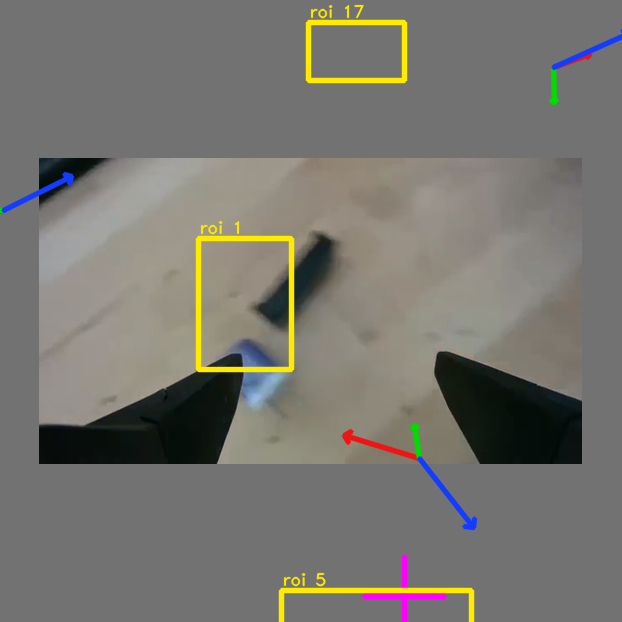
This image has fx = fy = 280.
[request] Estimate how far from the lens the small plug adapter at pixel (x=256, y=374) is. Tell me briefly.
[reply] The camera is 15 cm from the small plug adapter at pixel (x=256, y=374).
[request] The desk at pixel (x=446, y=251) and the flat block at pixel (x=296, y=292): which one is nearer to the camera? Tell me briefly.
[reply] It looks like the flat block is nearer.
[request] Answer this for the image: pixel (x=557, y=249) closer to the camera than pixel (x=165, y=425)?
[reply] Nope.
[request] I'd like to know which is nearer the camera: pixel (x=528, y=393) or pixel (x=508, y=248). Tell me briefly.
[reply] Pixel (x=528, y=393), it seems.
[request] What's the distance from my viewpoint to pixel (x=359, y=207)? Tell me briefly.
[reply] 20 cm.
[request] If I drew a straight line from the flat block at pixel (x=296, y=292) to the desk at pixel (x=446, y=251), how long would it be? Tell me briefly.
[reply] About 11 cm, straight-line.
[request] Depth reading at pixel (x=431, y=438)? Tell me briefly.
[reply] Depth: 17 cm.
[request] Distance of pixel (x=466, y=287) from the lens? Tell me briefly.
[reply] 18 cm from the camera.
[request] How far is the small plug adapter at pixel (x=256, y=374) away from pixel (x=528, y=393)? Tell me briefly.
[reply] About 12 cm apart.
